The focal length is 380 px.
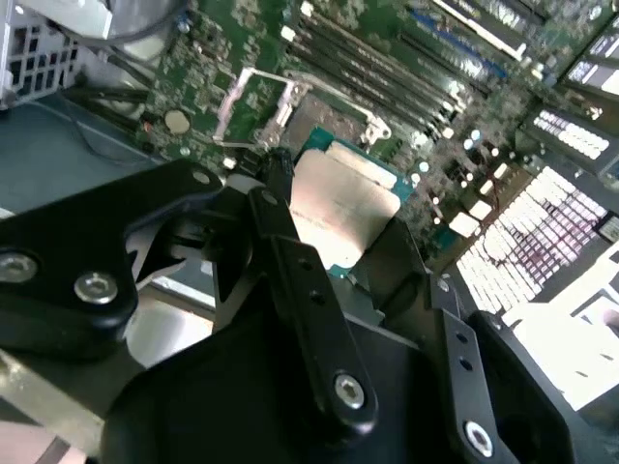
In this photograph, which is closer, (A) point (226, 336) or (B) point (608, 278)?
(A) point (226, 336)

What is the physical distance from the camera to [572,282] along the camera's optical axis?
22.4 centimetres

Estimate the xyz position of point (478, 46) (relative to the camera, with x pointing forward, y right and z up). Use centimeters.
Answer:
(29.0, 13.0, 13.9)

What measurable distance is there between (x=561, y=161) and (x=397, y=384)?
28.3 centimetres

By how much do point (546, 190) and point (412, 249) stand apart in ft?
0.70

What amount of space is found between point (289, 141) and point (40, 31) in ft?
0.63

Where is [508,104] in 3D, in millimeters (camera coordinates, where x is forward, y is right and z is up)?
(316, 166, 103)

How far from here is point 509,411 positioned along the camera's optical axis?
0.10 m

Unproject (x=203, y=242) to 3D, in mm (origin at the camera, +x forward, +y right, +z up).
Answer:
(107, -29, -4)

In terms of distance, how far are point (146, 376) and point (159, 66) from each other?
1.010ft

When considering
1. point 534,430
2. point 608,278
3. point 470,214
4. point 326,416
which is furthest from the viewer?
point 470,214

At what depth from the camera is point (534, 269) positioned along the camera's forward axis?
0.855 feet

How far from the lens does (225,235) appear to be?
0.11m

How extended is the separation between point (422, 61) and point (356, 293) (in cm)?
20.2

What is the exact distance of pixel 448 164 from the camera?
344 mm

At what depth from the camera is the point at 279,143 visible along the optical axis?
0.33 m

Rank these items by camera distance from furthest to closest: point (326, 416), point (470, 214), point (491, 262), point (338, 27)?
point (470, 214), point (491, 262), point (338, 27), point (326, 416)

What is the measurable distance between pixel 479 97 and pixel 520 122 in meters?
0.04

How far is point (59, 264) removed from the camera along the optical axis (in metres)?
0.07

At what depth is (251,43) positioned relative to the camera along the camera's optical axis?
0.976ft

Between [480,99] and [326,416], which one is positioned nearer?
[326,416]

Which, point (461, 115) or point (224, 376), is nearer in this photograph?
point (224, 376)

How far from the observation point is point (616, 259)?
21.3 cm
